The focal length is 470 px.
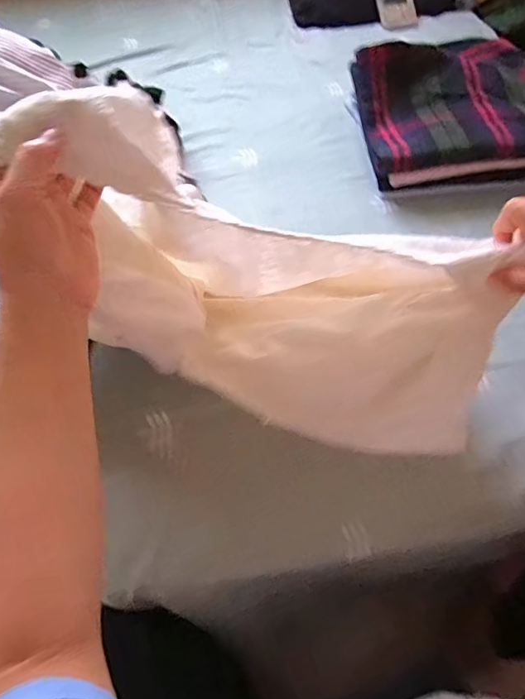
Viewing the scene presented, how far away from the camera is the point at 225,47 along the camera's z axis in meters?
0.983

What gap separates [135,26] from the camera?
3.576 feet

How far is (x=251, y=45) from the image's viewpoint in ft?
3.248

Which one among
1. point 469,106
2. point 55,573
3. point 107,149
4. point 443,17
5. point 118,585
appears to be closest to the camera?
point 55,573

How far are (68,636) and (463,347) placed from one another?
33.5 cm

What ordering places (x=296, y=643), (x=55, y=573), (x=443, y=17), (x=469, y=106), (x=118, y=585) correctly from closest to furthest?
(x=55, y=573) < (x=118, y=585) < (x=469, y=106) < (x=296, y=643) < (x=443, y=17)

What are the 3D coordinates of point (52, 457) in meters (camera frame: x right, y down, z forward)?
(-0.126, 0.064, 0.282)

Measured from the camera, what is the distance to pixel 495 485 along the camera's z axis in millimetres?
533

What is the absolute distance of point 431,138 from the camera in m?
0.698

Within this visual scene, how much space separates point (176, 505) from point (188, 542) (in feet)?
0.133

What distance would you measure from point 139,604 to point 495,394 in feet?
1.516

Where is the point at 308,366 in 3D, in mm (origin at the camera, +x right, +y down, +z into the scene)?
(41, 14, 420)

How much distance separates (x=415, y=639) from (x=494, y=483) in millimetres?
441

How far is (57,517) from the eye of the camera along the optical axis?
10.98 inches

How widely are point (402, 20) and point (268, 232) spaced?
3.117ft

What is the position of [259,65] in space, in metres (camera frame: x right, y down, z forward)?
(-0.006, -0.584, 0.943)

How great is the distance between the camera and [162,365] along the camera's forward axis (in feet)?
1.352

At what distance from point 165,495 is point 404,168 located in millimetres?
565

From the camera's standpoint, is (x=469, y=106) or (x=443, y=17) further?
(x=443, y=17)

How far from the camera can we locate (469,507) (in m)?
0.522

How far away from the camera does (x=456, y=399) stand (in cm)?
38.8

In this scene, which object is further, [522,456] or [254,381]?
[522,456]

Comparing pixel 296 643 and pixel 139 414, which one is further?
pixel 296 643
